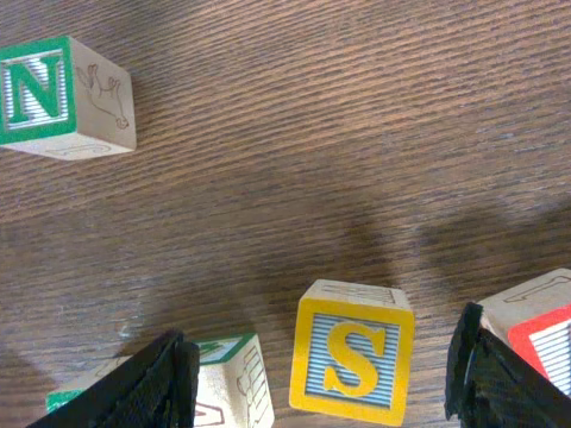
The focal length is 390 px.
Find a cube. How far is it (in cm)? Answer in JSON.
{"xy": [61, 95], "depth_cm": 11.7}
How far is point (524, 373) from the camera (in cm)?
6.8
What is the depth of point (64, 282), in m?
0.150
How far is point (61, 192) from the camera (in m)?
0.151
